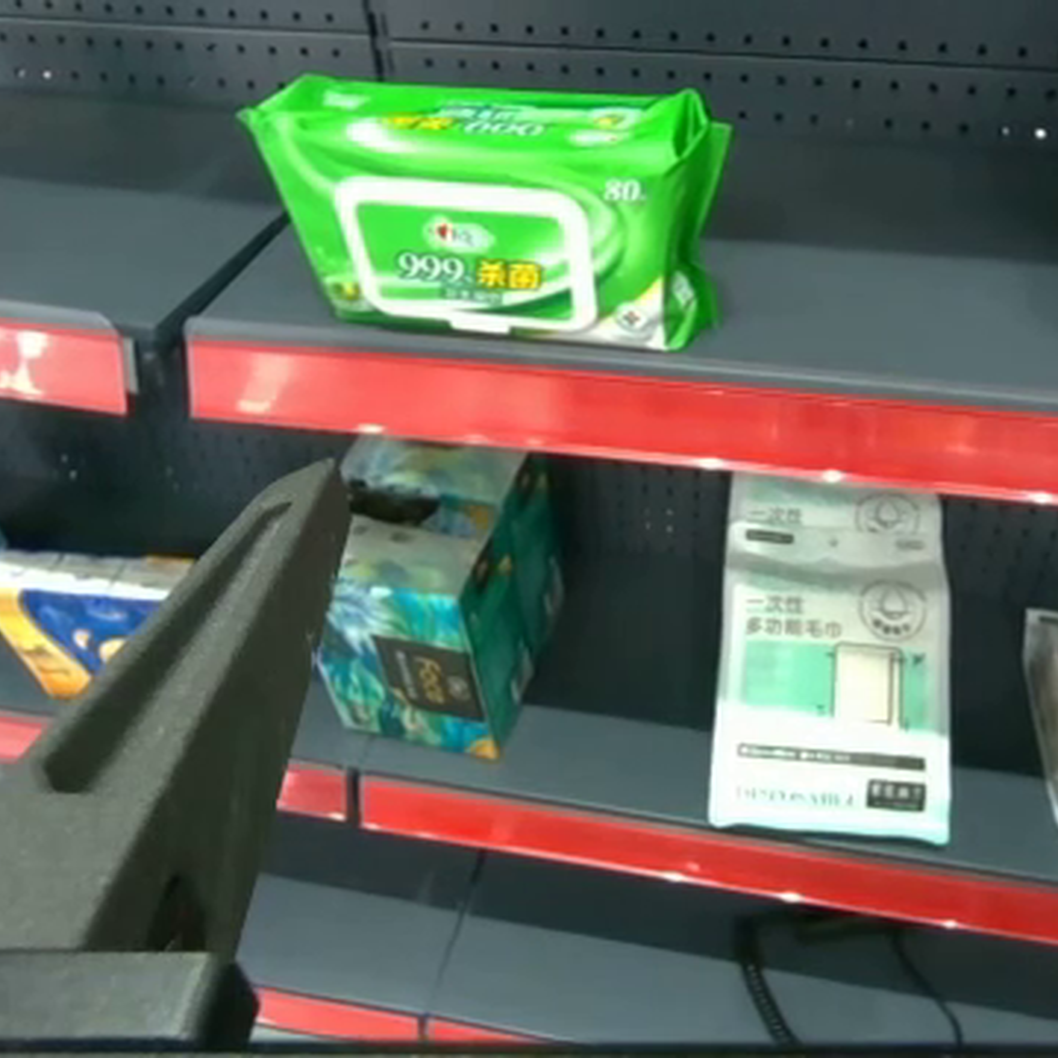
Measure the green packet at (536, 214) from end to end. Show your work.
Actual size ≈ 17.8 cm
Endpoints: (285, 204), (702, 221)
Apparent size = √((702 − 285)² + (221 − 204)²) = 417 px
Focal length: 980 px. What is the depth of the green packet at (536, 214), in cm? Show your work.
Depth = focal length × actual size ÷ apparent size = 980 × 17.8 ÷ 417 = 41.8 cm
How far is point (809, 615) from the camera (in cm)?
70.3
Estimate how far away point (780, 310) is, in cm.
47.5
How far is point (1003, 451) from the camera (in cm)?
41.9
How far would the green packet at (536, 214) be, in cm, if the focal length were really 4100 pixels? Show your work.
Depth = focal length × actual size ÷ apparent size = 4100 × 17.8 ÷ 417 = 175.0 cm
